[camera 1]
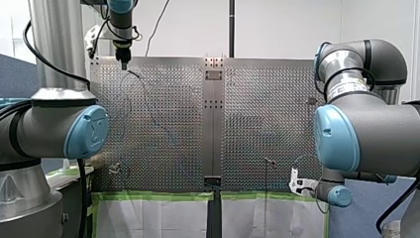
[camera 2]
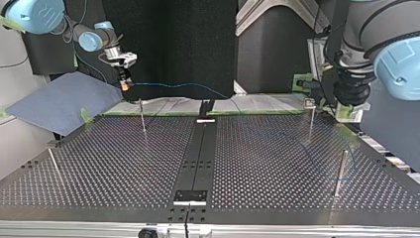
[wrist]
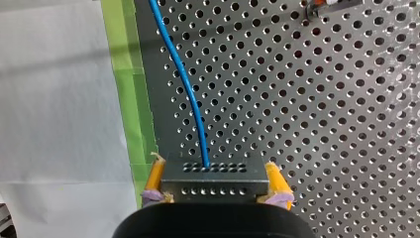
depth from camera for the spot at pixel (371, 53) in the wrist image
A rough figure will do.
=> Approx. 12 inches
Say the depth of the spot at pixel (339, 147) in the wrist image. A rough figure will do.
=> Approx. 14 inches
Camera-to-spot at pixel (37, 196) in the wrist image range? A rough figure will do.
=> Approx. 19 inches
